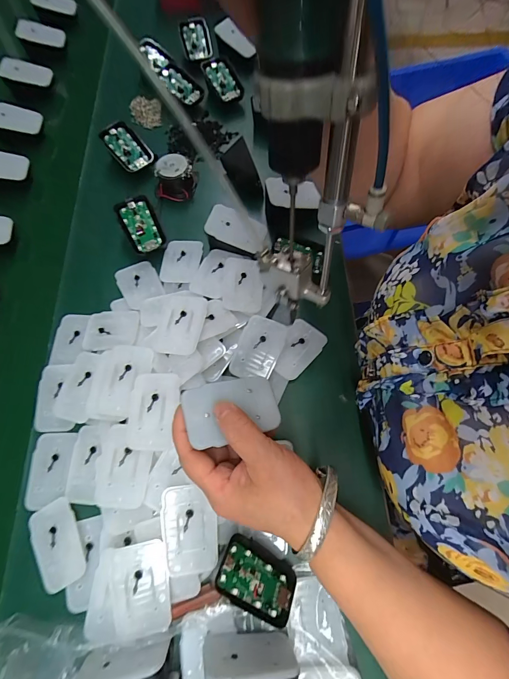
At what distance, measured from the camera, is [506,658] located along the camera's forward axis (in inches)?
8.28

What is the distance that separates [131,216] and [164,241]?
50 millimetres

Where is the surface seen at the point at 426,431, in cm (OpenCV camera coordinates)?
(11.8, 6.3, 22.9)

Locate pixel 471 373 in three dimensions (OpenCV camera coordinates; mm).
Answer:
(138, 21, 212)

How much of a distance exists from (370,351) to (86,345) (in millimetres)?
299

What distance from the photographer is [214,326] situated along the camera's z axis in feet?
1.155

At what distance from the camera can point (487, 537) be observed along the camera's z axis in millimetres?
191

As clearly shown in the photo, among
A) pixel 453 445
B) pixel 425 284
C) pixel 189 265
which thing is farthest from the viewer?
pixel 189 265

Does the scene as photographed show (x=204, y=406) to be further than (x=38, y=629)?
No

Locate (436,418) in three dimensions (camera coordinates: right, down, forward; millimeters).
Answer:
(124, 54, 228)

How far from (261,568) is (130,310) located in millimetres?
284

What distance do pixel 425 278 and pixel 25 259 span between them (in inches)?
18.64

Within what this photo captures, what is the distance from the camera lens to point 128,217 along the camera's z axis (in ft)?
1.348

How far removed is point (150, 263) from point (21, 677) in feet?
1.284

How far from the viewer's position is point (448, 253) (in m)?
0.229

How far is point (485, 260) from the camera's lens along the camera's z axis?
8.04 inches

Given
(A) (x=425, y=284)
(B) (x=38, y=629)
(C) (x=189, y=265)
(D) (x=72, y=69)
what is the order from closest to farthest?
(A) (x=425, y=284)
(B) (x=38, y=629)
(C) (x=189, y=265)
(D) (x=72, y=69)

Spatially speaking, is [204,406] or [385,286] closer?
[204,406]

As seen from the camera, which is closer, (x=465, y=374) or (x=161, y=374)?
(x=465, y=374)

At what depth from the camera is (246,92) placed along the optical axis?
0.520 metres

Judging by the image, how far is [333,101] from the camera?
0.139 m

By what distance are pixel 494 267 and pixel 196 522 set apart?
11.46 inches

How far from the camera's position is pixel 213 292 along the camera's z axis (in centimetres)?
38.2
